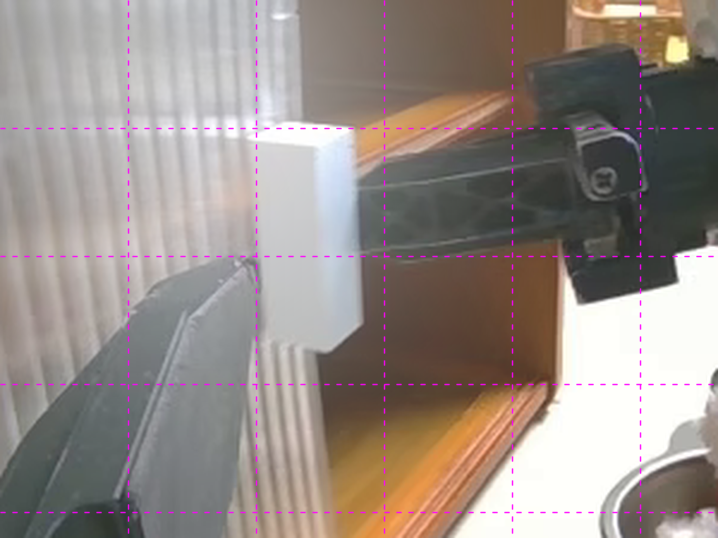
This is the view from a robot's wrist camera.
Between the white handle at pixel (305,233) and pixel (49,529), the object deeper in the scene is the white handle at pixel (305,233).
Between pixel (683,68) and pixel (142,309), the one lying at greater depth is pixel (683,68).
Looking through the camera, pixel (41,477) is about 74 mm away.
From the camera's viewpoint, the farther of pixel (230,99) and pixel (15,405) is pixel (230,99).
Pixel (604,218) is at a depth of 225 mm.
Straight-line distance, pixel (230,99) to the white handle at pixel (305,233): 34 mm.
